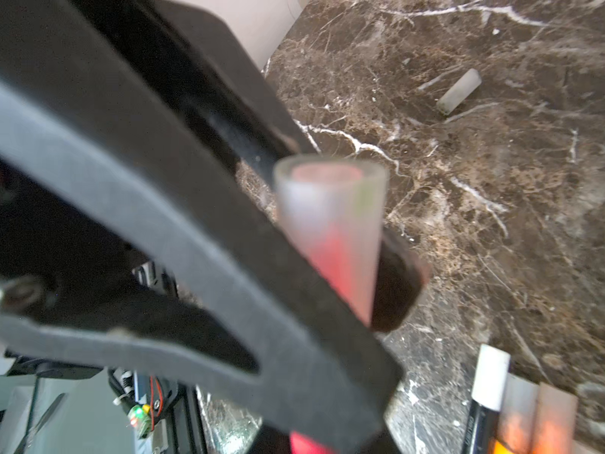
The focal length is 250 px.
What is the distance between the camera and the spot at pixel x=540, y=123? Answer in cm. 17.5 cm.
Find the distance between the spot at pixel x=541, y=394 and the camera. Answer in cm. 13.2 cm.
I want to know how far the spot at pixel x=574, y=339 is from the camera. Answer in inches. 5.3 in.
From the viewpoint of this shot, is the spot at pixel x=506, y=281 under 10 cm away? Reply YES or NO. NO.
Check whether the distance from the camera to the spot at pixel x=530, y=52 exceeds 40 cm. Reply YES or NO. NO.
